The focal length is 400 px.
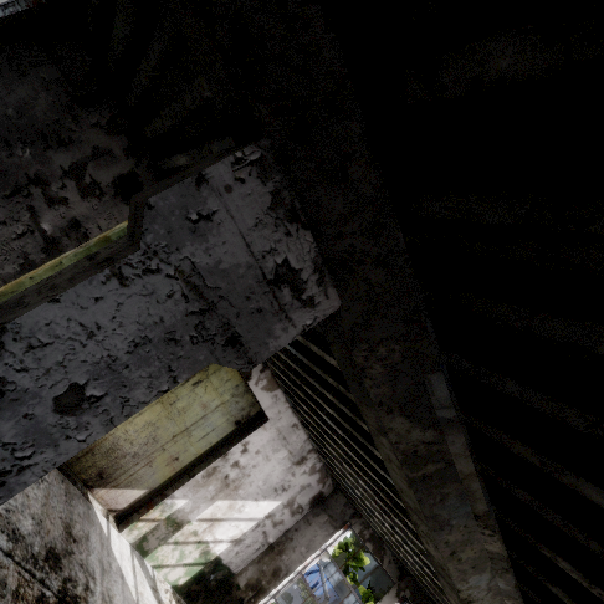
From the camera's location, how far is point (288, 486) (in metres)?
10.4

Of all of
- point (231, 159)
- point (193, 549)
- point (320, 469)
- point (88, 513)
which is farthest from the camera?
point (320, 469)

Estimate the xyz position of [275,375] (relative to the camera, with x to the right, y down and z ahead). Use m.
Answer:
(-0.65, 1.66, 9.24)

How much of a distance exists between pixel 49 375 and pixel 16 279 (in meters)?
6.70

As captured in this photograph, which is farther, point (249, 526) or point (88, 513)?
point (249, 526)

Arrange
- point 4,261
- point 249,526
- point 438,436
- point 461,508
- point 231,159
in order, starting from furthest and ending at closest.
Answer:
point 249,526, point 4,261, point 461,508, point 438,436, point 231,159

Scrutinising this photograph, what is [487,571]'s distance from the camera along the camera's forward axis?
323 centimetres

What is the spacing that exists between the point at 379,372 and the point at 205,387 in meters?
7.28

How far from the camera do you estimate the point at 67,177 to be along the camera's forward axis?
632 cm

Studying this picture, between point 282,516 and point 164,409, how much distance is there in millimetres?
4486

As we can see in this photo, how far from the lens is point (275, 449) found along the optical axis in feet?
32.5

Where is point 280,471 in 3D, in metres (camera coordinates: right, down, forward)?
(-0.59, 4.18, 10.16)

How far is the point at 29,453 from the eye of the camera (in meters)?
1.39

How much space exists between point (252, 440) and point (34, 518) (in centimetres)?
457

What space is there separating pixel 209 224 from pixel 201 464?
894cm

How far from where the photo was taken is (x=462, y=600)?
132 inches

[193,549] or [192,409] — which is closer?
[192,409]

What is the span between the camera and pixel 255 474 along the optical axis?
9806mm

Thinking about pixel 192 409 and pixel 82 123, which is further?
pixel 192 409

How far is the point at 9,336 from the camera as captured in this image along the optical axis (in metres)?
1.26

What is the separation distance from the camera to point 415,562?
759cm

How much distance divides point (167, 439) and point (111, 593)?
272 cm

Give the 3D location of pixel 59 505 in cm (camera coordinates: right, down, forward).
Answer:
(-423, 349, 684)
